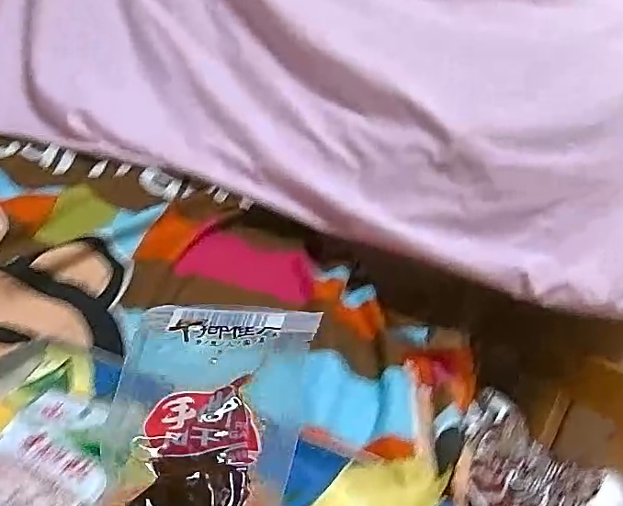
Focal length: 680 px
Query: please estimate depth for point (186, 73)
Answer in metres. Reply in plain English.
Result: Point (186, 73) has a depth from the camera of 0.833 metres.
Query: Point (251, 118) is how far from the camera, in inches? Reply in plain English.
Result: Measured from the camera, point (251, 118) is 31.7 inches away.
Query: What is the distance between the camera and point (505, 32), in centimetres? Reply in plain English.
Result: Looking through the camera, point (505, 32) is about 77.7 centimetres away.
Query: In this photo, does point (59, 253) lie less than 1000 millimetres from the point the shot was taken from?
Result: Yes.
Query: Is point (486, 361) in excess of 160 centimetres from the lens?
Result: No.
